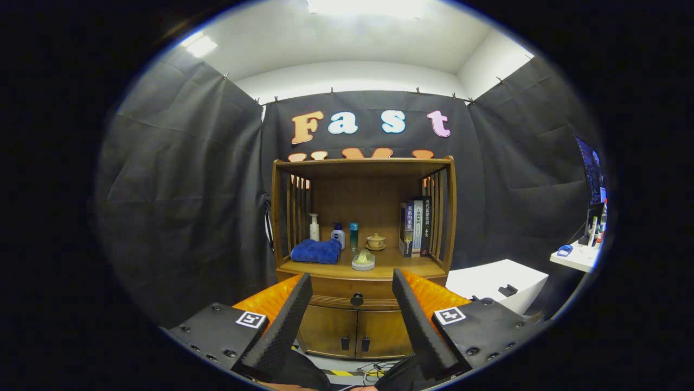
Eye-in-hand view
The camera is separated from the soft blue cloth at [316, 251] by 602 millimeters.
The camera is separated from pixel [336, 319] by 495 millimeters.
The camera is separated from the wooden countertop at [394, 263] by 615 millimeters.
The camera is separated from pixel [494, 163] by 1078 millimeters.
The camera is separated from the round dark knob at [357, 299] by 478 millimeters.
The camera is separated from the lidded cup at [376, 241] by 775 millimeters.
